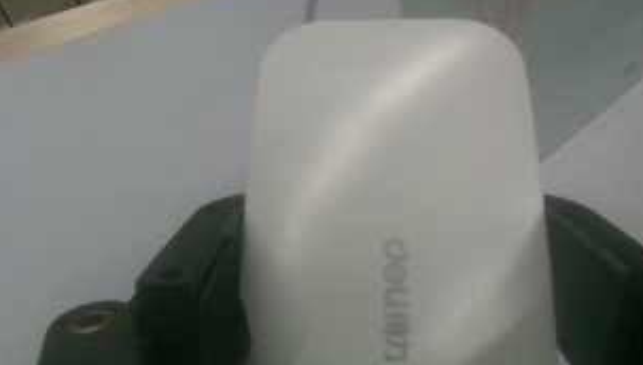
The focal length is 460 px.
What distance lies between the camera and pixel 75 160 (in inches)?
11.05

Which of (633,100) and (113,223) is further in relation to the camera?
(633,100)

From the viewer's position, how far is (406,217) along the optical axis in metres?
0.087

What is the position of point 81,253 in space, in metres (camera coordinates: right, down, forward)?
(-0.119, 0.036, 0.234)

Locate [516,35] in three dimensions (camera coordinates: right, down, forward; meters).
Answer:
(0.094, -0.071, 0.219)

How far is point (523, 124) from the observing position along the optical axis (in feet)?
0.306

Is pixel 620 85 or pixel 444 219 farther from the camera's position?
pixel 620 85

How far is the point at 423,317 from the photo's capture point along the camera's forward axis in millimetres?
81

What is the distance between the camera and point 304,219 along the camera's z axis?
88mm

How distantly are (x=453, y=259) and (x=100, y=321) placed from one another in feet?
0.193

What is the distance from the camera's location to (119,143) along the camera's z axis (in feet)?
0.950

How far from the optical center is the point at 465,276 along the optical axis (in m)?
0.083

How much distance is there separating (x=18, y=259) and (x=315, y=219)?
0.689 feet

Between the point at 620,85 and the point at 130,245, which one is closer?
the point at 130,245

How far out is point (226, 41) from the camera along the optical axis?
37.3cm

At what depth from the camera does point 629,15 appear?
0.919ft

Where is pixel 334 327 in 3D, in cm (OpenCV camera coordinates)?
(0.2, 2.6, 8.2)

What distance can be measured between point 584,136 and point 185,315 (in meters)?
0.281

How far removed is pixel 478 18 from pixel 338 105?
0.445ft

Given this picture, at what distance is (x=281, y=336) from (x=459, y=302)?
33 mm

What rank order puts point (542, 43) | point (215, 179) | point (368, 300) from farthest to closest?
point (215, 179) → point (542, 43) → point (368, 300)

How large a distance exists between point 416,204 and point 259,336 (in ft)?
0.126

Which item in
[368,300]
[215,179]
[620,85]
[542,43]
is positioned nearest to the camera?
[368,300]
